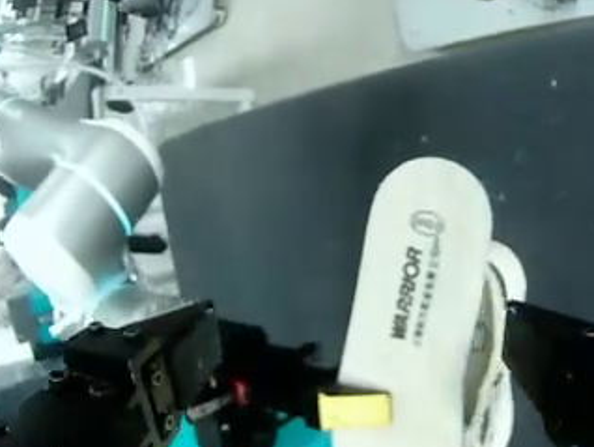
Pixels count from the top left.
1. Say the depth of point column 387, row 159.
0.359m
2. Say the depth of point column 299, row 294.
0.492m
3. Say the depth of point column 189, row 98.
1.450m
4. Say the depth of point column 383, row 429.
0.209m
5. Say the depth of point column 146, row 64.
2.249m
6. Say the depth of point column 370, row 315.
0.210m
